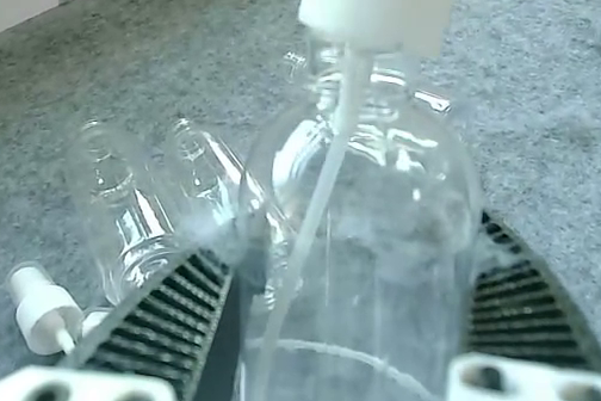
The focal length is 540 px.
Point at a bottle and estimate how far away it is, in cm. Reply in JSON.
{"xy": [129, 210], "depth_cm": 27.5}
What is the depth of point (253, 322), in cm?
11.2
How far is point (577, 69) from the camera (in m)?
0.32
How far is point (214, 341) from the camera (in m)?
0.10
